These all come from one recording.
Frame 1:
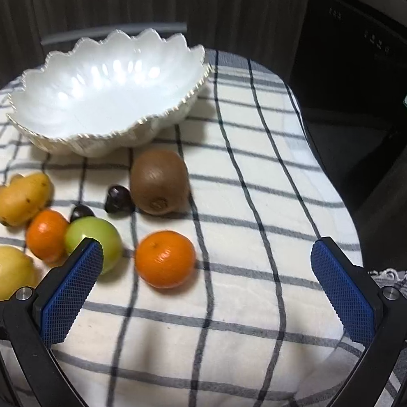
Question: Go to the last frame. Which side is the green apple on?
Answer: left

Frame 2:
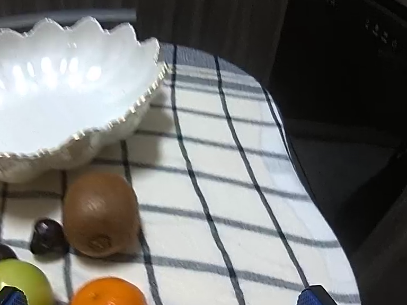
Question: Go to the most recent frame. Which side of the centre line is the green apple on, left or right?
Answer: left

